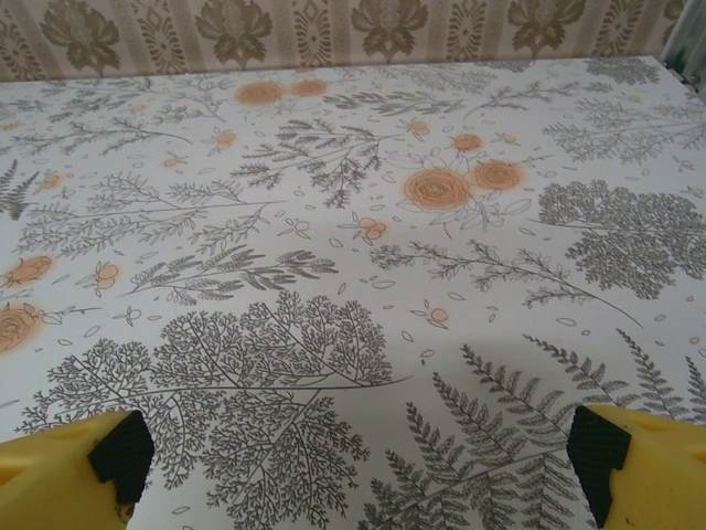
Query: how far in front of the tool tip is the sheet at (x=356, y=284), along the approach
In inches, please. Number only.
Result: 4.9
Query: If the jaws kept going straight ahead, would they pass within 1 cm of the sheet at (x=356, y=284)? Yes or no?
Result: No.
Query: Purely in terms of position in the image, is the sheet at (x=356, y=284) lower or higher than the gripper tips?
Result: Higher.
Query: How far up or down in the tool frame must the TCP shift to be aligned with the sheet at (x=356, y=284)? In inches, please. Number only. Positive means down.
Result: 1.2
